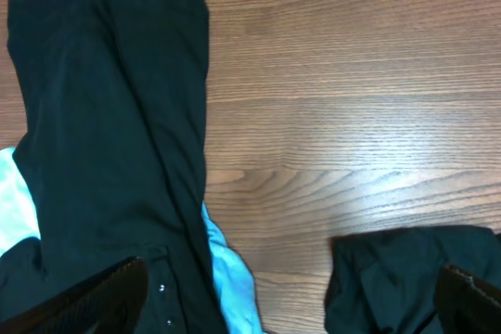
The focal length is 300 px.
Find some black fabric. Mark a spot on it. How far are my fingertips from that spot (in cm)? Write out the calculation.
Where the fingertips would meet: pixel (290, 274), depth ≈ 9.5 cm
Black fabric: pixel (109, 55), depth ≈ 37.0 cm
Ahead = object depth - fingertip depth = 37.0 - 9.5 = 27.5 cm
Right of the fingertips ≈ -22.7 cm
Down from the fingertips ≈ -17.3 cm
Total distance = √(ahead² + right² + down²) = √(27.5² + (-22.7)² + (-17.3)²) = 39.6 cm
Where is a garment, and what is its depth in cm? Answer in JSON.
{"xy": [17, 227], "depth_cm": 36.9}
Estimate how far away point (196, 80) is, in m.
0.38
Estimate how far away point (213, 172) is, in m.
0.38
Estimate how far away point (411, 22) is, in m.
0.36
